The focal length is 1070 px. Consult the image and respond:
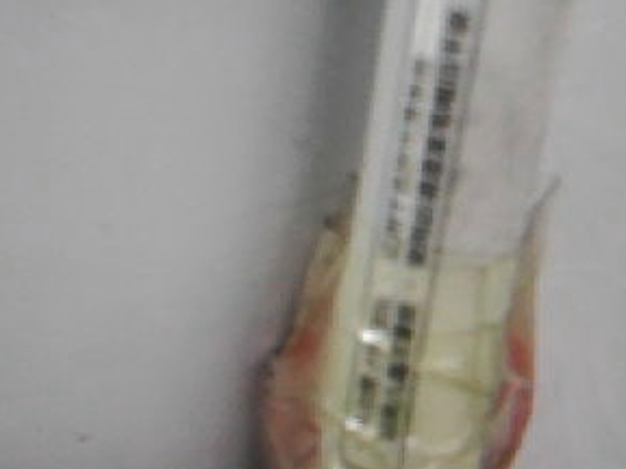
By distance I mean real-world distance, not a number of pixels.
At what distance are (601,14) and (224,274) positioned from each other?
46mm

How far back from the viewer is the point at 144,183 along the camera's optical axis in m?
0.105

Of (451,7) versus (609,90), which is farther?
(609,90)

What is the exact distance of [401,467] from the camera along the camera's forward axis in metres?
0.091

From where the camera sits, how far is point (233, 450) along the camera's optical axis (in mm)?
117

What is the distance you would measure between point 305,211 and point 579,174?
3.1 centimetres

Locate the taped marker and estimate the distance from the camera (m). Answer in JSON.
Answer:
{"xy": [405, 259], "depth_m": 0.087}

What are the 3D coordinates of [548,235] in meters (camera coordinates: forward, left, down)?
(0.117, -0.026, 0.000)

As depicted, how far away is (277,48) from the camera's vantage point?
0.334ft

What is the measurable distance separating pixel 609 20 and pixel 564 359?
39 millimetres

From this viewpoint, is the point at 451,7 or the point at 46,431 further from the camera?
the point at 46,431

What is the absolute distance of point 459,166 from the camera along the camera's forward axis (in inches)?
3.33

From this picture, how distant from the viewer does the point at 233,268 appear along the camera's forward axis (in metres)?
0.110

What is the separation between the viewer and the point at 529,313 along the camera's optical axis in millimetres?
118

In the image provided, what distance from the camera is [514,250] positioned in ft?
0.295

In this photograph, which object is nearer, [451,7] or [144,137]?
[451,7]

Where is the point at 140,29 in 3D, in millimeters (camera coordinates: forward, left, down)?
(101, 16, -19)
